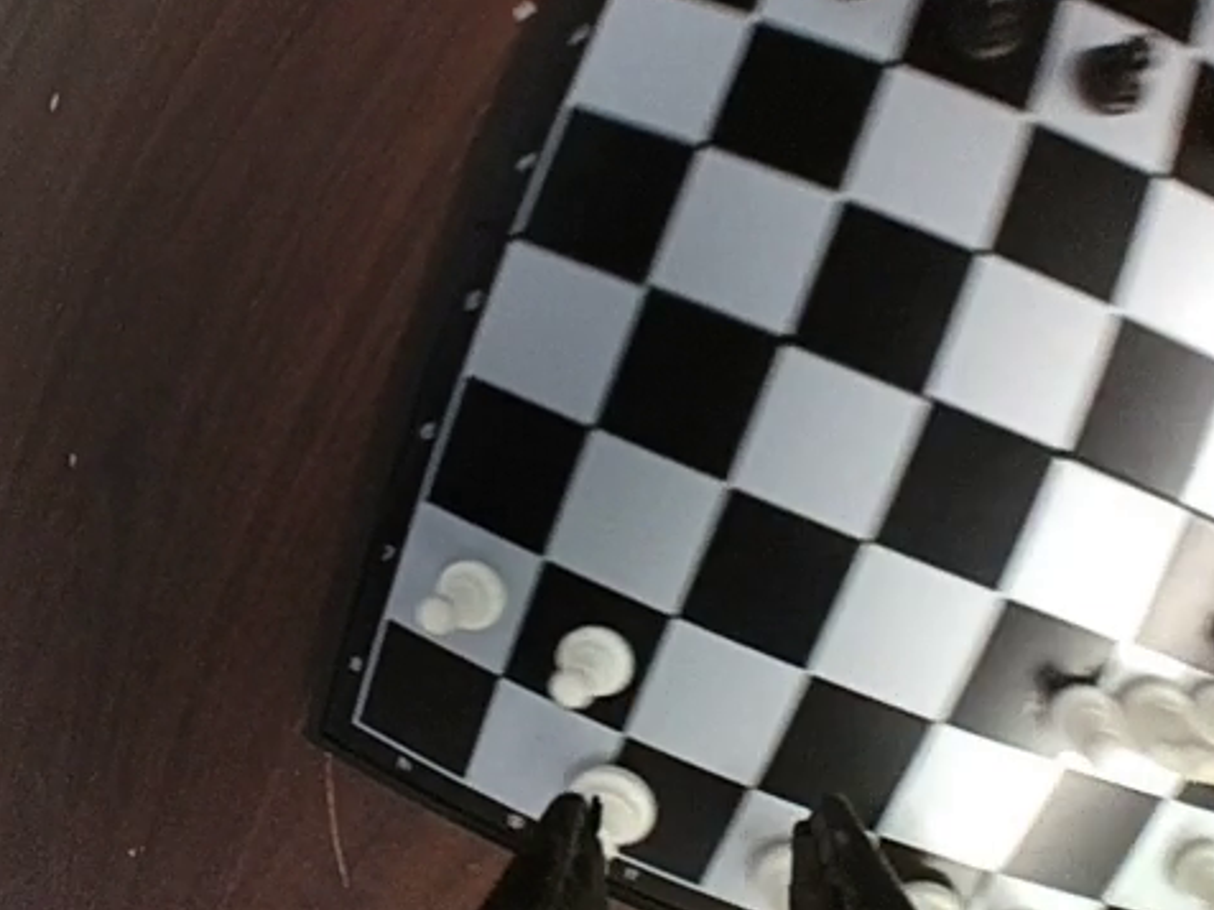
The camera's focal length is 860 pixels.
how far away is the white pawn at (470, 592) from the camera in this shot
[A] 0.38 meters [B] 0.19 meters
B
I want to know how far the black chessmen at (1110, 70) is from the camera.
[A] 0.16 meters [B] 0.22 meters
A
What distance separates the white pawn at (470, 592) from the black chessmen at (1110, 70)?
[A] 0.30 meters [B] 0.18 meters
B
